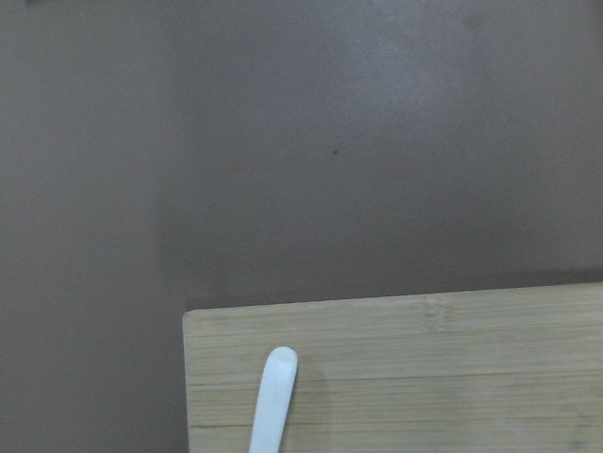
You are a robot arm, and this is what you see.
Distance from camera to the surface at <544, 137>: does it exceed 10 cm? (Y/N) Y.
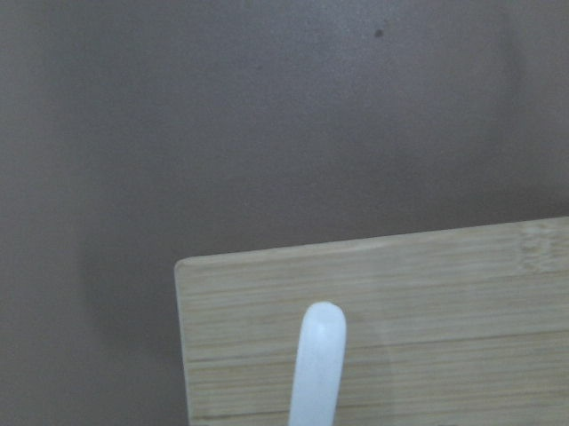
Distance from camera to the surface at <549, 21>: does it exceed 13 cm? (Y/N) Y.
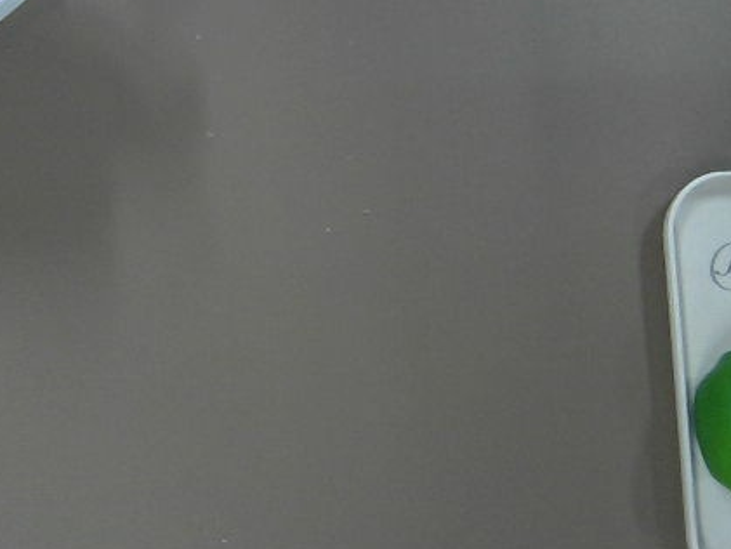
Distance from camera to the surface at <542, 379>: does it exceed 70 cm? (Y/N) N.
